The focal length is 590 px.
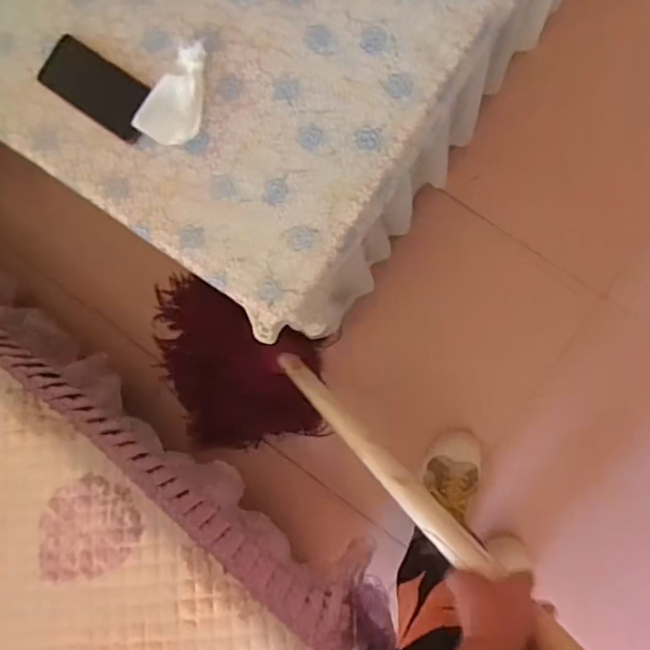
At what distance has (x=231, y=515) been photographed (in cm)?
96.4

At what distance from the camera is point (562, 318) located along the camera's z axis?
47.87 inches

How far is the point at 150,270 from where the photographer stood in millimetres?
1284

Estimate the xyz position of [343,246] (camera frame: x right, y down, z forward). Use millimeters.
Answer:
(24, -100, 748)

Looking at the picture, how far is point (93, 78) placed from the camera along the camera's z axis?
2.528ft

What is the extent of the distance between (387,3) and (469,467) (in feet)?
2.51

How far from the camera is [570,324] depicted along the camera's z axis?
1.22 metres

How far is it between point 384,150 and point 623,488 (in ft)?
2.94

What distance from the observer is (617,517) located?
118.6 centimetres

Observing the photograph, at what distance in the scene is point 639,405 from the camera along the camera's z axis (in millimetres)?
1212

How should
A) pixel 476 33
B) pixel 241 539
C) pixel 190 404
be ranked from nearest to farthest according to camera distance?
pixel 476 33, pixel 241 539, pixel 190 404

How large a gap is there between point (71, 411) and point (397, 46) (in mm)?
667

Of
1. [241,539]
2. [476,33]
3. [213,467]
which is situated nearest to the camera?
[476,33]

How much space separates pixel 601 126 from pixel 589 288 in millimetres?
313

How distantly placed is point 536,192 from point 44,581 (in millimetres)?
1049

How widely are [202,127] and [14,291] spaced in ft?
2.15

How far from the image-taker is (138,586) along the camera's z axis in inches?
29.73

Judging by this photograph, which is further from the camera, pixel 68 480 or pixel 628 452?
pixel 628 452

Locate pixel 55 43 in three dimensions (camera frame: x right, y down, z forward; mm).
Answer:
(-358, -375, 783)

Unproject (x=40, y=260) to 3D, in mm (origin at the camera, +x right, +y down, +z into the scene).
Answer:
(-601, -135, 1245)

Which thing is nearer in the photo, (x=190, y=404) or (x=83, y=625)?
(x=83, y=625)

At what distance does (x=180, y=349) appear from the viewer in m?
1.19

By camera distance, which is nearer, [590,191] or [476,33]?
[476,33]
